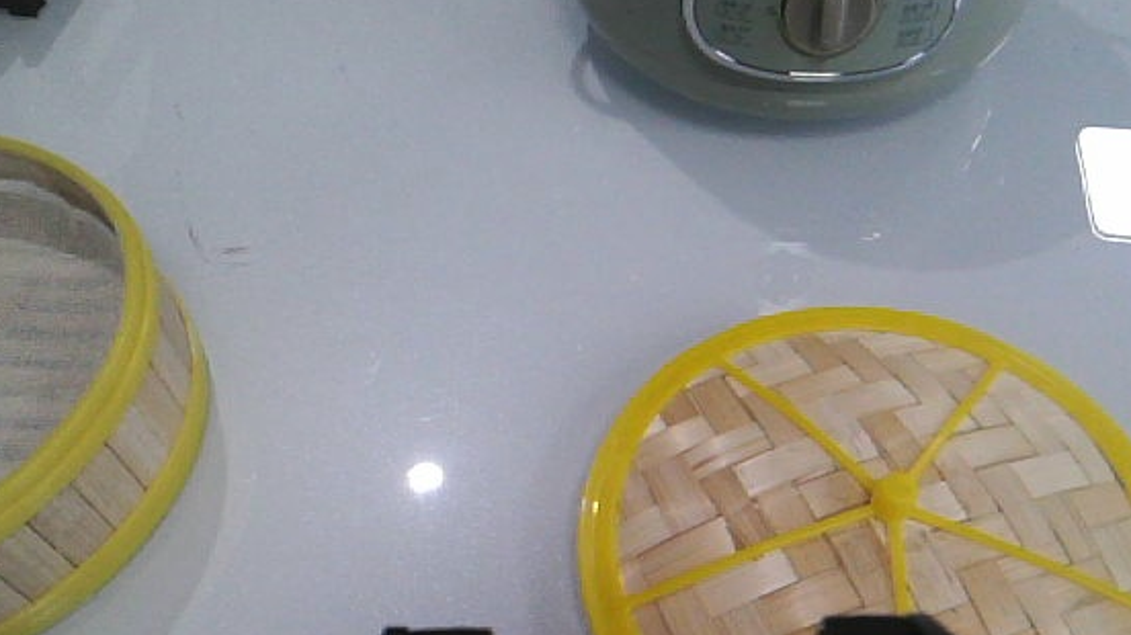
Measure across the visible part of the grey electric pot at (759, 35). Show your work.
Actual span ≈ 19.5 cm
Edges: (605, 36), (1004, 36)
Span in pixels = 1004 - 605 = 399 px
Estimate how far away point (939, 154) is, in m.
0.51
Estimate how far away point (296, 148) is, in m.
0.51
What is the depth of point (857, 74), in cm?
46.0
